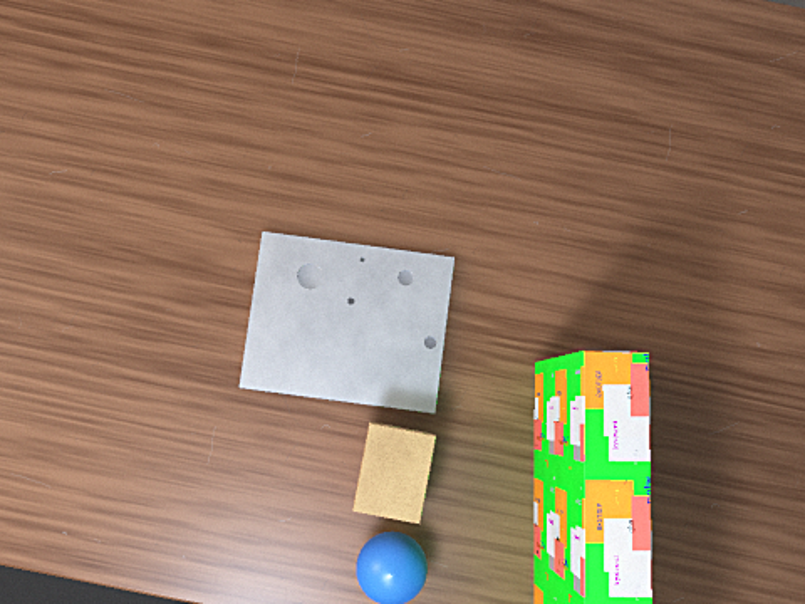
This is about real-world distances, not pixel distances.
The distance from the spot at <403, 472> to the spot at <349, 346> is 4.8 inches.
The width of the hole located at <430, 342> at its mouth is 0.4 inches.
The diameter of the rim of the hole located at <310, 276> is 0.9 inches.
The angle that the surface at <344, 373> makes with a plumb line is 90°.
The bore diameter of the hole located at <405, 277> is 0.5 inches.
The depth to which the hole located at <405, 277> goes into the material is 0.2 inches.
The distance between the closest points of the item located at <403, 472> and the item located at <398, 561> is 0.5 inches.
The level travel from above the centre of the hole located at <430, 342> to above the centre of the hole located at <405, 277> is 2.3 inches.
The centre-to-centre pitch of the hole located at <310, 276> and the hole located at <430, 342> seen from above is 4.5 inches.
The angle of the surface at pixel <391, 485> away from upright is 90°.
